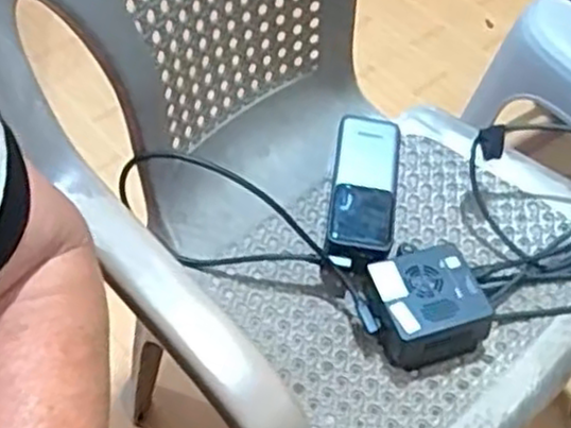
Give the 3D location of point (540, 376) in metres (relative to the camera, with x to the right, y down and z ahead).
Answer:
(0.195, 0.124, 0.595)

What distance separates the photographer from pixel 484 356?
1.992 ft

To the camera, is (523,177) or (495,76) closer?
(523,177)

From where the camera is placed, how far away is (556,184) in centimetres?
69.3

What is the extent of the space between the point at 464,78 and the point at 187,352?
0.95 meters

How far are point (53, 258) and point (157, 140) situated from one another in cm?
25.5

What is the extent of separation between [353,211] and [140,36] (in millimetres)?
216

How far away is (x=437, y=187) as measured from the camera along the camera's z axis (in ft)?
2.33

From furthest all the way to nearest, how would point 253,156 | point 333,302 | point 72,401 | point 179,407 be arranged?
1. point 179,407
2. point 253,156
3. point 333,302
4. point 72,401

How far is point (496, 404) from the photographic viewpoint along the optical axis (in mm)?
578

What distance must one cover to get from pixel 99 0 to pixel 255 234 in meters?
0.25

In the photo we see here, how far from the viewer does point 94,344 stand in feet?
1.07

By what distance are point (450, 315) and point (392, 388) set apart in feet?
0.23

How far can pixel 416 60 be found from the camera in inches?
49.78

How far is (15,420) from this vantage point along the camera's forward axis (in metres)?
0.29

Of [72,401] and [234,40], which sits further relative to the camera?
[234,40]

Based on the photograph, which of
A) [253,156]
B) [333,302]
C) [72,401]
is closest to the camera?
[72,401]

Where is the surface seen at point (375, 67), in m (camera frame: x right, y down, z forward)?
(0.142, -0.232, 1.239)

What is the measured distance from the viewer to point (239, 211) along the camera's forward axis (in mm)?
673

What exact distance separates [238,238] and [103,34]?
227 mm

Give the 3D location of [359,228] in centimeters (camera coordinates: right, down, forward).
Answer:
(5.9, 1.2, 62.5)

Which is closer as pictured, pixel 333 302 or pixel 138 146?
pixel 138 146

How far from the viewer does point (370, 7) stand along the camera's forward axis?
4.446ft
